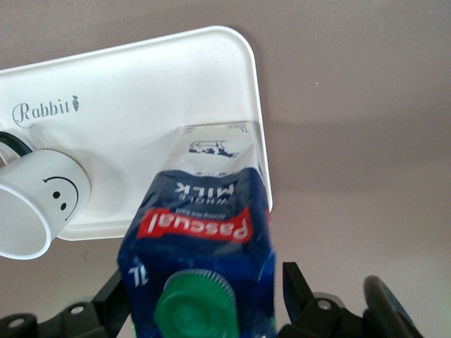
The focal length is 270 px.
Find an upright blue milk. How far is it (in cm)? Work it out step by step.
Pixel: (201, 239)
Endpoints: (126, 232), (268, 230)
Size in pixels = sqrt((268 - 126)^2 + (232 - 230)^2) = 142 px
Real size: about 6.0 cm
Depth = focal length * real size / size in pixels = 270 * 6.0 / 142 = 11.4 cm
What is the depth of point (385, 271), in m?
0.362
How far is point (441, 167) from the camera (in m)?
0.289
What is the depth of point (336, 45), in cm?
24.5
